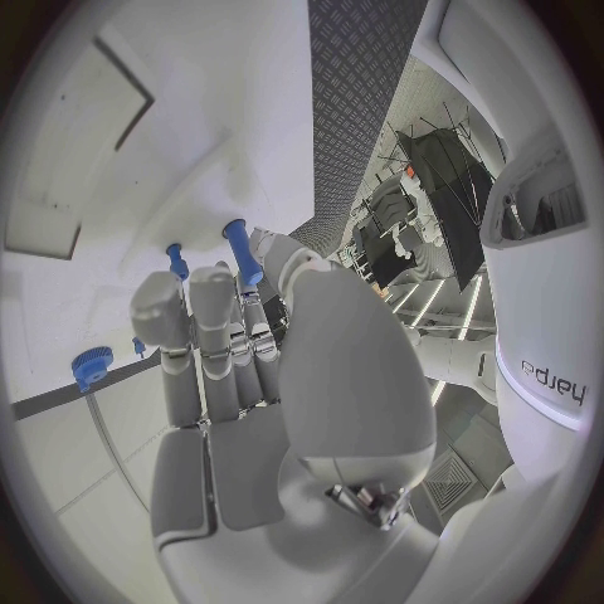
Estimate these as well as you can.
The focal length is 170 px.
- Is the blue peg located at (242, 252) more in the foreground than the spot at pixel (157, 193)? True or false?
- False
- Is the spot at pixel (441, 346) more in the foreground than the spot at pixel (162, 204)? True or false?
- False
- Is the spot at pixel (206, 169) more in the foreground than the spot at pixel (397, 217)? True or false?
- True
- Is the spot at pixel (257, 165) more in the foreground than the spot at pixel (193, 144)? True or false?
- False
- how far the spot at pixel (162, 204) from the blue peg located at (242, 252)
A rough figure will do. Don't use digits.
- Six centimetres
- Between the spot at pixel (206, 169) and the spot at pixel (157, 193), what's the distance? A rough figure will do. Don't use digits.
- Three centimetres
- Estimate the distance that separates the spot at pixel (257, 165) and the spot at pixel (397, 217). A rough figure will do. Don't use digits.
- One hundred sixty-eight centimetres
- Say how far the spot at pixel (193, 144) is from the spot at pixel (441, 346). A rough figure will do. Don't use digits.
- Fifty-two centimetres
